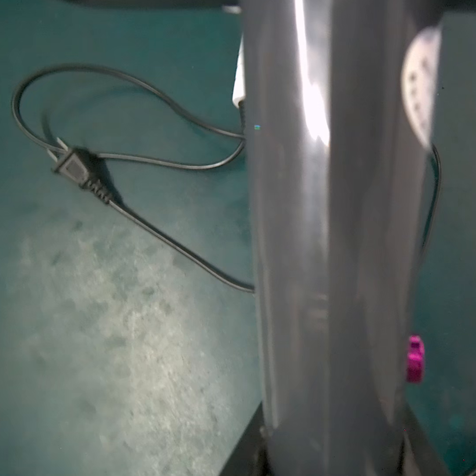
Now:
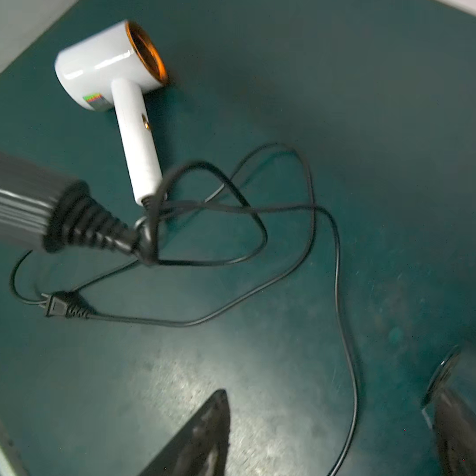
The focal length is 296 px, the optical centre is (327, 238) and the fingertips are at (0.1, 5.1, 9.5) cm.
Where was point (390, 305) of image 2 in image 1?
[463, 388]
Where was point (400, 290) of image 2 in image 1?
out of view
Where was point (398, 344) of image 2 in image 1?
[456, 433]
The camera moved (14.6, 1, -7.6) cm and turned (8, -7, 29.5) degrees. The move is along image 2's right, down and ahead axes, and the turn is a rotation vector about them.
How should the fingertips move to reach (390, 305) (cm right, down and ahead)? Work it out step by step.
Match in image 1: (463, 388)
Lens distortion: small
With the camera's turn undone = (463, 388) rotated by (-8, 7, -29.5) degrees = (599, 344)
Parallax in x = 599 - 390 = 209 px
Pixels from centre = 599 - 327 = 272 px
Depth = (focal length * move right - pixels from centre * move ahead) / parallax = (296 * 14.6 - 272 * (-7.6)) / 209 = (4321.6 - (-2067.2)) / 209 = 6388.8 / 209 = 30.6 cm
Right of the camera ≈ 6.5 cm
Down from the camera ≈ 6.5 cm
Offset = (right, down, depth) - fingertips = (6.5, 6.5, 30.6) - (0.1, 5.1, 9.5) = (6.4, 1.4, 21.1) cm
Would the fingertips close on that exact spot? no
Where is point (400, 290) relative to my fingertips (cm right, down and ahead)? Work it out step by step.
Match in image 1: out of view, so can't triangulate
Depth by eye ≈ 31.9 cm
Right of the camera ≈ 7.8 cm
Down from the camera ≈ 5.2 cm
Offset = (right, down, depth) - fingertips = (7.8, 5.2, 31.9) - (0.1, 5.1, 9.5) = (7.7, 0.1, 22.4) cm
Would the fingertips close on that exact spot? no
